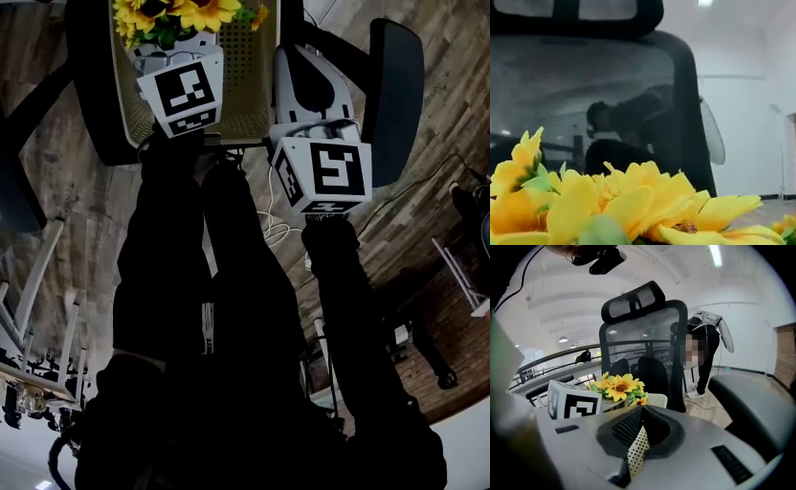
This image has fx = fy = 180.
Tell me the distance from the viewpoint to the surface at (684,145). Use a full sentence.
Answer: In this image, the depth of the surface at (684,145) is roughly 27.2 cm.
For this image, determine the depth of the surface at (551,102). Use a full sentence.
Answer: The surface at (551,102) lies at roughly 21.8 cm from the camera.
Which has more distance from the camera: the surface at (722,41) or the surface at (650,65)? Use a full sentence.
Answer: Of the surface at (650,65) and the surface at (722,41), the one farther from the camera is the surface at (722,41).
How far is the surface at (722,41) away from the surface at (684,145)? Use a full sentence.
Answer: A string stretched from the surface at (722,41) to the surface at (684,145) would measure 385.8 cm.
